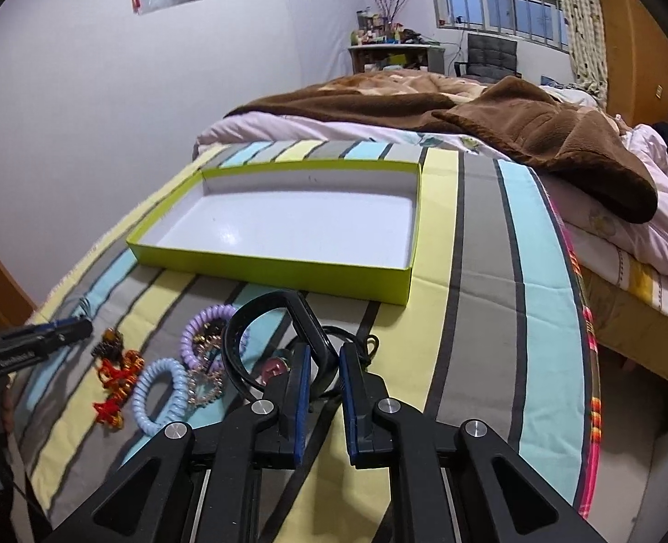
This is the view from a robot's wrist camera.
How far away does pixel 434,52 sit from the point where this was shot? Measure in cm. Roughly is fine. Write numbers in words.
one hundred sixty-nine centimetres
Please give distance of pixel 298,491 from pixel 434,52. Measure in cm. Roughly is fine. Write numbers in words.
two hundred sixty-two centimetres
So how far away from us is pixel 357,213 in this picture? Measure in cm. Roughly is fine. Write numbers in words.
twenty-six centimetres
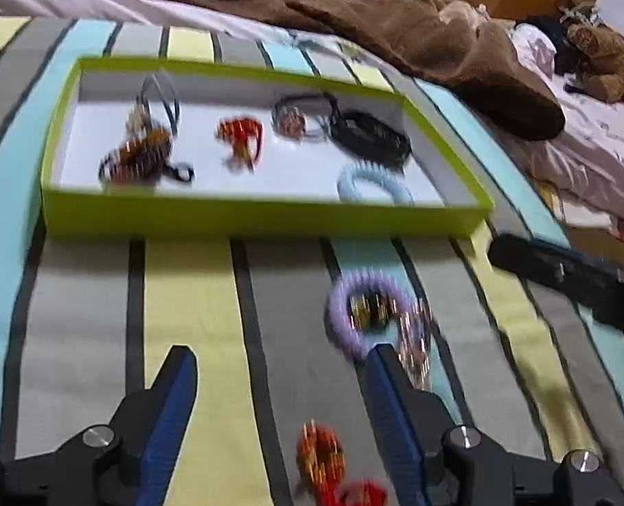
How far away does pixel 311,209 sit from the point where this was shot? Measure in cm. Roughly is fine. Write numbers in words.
twenty-one centimetres
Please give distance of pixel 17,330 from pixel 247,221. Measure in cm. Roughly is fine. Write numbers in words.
twelve centimetres
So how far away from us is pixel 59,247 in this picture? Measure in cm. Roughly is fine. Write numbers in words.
eighteen centimetres
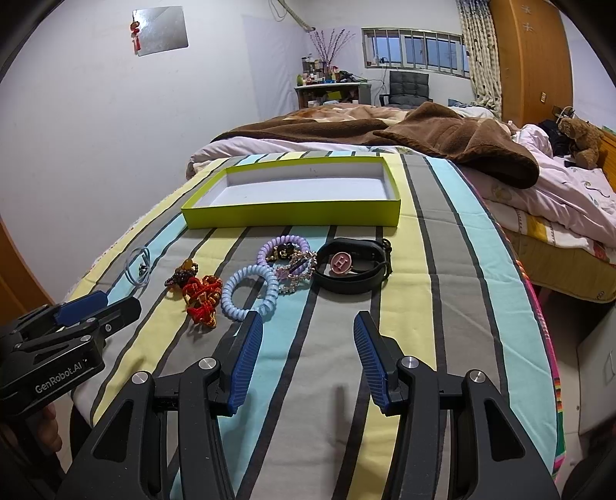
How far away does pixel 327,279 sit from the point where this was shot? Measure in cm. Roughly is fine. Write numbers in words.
nineteen centimetres
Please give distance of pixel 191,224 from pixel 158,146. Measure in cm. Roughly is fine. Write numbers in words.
one hundred twenty-four centimetres
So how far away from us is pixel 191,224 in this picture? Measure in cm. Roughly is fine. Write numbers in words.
thirty centimetres
